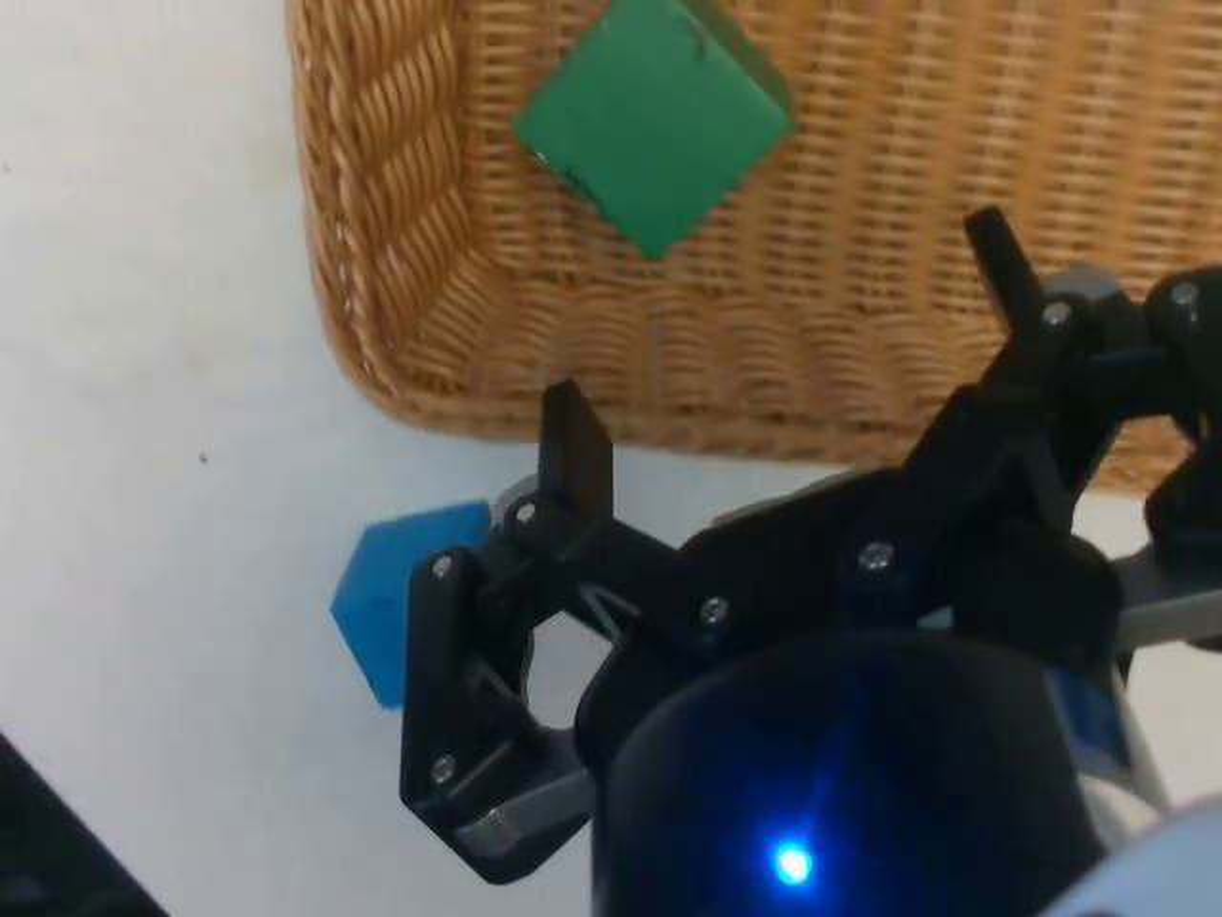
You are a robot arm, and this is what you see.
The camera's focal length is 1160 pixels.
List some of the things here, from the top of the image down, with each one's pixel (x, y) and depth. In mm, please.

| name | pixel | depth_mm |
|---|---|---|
| green cube | [661, 107] | 276 |
| brown wicker basket | [831, 304] | 357 |
| blue block | [371, 598] | 388 |

